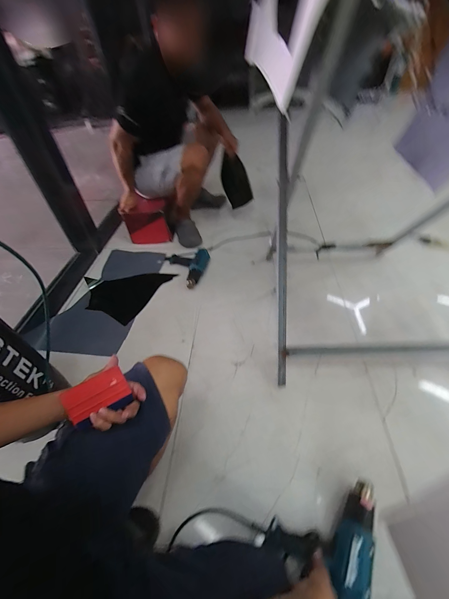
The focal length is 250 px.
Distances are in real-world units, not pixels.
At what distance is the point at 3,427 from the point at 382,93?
1877 millimetres

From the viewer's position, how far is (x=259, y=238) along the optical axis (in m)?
1.409

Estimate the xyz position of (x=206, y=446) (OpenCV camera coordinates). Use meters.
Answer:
(-0.051, 0.416, 0.718)

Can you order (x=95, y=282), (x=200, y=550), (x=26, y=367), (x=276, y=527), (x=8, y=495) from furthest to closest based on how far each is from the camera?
(x=95, y=282), (x=26, y=367), (x=276, y=527), (x=200, y=550), (x=8, y=495)

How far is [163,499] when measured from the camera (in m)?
0.639

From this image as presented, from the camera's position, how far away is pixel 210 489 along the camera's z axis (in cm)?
65.1

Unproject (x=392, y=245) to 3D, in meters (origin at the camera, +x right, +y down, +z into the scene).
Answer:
(0.780, -0.250, 1.178)

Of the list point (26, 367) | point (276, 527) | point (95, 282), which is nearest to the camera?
point (276, 527)

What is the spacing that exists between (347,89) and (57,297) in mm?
1682

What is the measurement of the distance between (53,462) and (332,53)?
78.8 centimetres

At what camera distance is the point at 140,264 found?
1.290 m

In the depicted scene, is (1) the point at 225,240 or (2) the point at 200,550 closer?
(2) the point at 200,550

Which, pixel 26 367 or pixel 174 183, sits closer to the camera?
pixel 26 367

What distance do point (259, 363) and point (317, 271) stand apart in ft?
1.972

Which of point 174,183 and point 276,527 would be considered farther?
point 174,183

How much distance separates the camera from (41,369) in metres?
0.694

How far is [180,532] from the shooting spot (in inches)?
23.09

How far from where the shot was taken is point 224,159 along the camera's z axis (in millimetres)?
1380

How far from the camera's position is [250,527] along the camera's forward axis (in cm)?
59.1

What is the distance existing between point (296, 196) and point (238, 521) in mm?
1460

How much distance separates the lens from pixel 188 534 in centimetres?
58.4

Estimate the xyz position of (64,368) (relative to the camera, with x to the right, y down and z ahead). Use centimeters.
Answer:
(-60.4, 25.9, 96.0)

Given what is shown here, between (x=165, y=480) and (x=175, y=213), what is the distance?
1.405m
